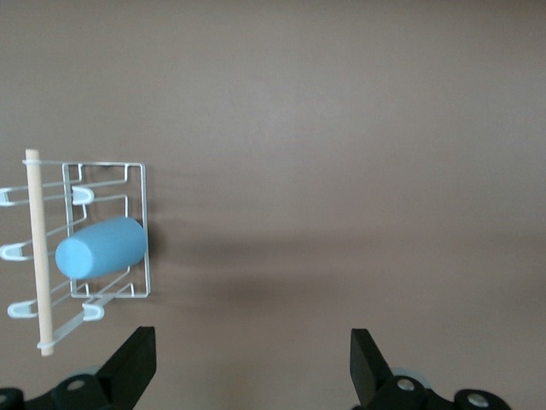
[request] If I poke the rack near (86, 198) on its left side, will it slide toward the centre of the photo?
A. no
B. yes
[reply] B
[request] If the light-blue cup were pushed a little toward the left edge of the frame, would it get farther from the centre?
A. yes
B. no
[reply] A
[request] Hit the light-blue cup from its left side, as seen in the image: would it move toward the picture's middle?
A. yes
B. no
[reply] A
